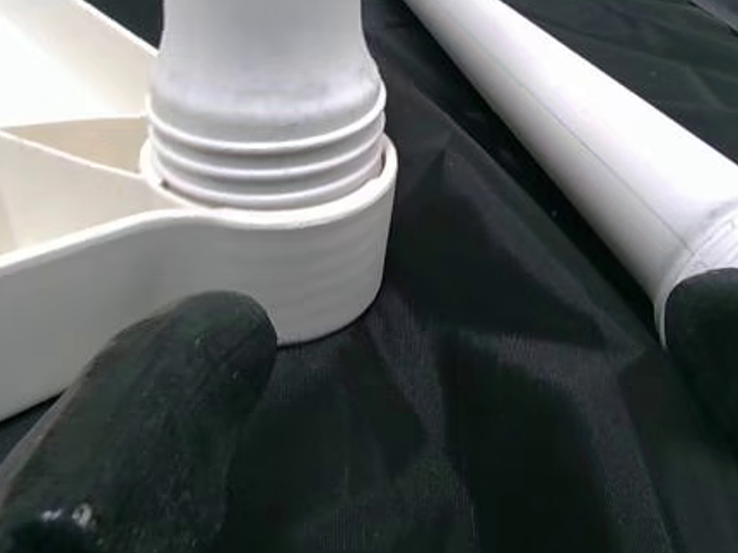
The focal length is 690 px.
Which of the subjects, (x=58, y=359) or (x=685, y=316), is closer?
(x=685, y=316)

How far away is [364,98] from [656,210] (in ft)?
0.244

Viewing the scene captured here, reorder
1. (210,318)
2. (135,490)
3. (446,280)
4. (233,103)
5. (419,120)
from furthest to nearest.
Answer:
1. (419,120)
2. (446,280)
3. (233,103)
4. (210,318)
5. (135,490)

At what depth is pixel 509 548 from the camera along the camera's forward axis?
0.384 feet

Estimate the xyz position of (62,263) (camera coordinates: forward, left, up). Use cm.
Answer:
(11.6, 5.0, 0.2)

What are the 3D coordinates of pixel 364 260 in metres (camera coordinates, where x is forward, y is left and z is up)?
(0.148, 0.001, 0.004)

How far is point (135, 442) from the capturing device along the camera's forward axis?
0.213 feet

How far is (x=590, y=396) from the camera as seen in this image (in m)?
0.140

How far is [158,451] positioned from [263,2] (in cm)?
7.6

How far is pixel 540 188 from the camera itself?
0.707 ft

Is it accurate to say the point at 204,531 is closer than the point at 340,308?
Yes

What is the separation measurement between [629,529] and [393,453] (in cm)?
4.4

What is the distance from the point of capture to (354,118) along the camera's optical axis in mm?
128

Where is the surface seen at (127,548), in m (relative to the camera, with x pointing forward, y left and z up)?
(0.063, 0.021, -0.024)

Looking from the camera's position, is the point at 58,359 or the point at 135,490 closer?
the point at 135,490

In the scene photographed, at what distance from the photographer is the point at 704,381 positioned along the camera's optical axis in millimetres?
91

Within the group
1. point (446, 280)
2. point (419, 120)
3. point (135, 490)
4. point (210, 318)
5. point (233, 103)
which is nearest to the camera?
point (135, 490)

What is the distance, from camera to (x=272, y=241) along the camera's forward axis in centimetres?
13.0

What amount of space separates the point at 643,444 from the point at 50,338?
0.362ft

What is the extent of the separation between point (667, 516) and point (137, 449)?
0.306ft

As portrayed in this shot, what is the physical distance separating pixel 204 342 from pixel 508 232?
12.1 centimetres

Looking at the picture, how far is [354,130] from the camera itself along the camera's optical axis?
12.8 centimetres

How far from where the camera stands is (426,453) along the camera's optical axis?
13.4cm
